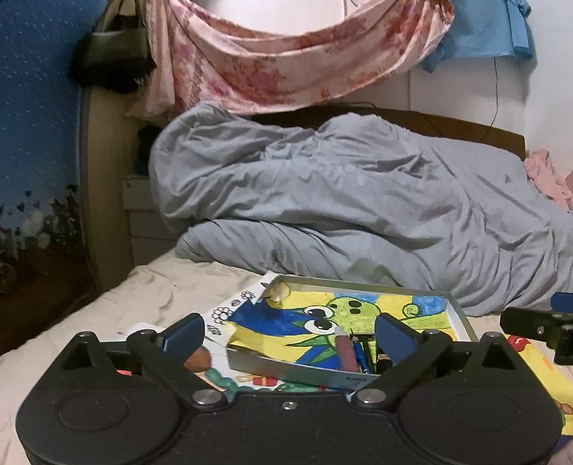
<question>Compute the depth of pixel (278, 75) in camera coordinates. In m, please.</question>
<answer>1.046 m</answer>
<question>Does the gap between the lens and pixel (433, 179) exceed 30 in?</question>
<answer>nope</answer>
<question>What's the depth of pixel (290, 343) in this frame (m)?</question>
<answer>0.383 m</answer>
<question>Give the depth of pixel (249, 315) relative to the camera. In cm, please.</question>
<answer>40.0 cm</answer>
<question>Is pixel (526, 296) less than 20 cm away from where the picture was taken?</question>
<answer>nope</answer>
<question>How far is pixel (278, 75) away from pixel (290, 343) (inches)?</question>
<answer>41.6 in</answer>
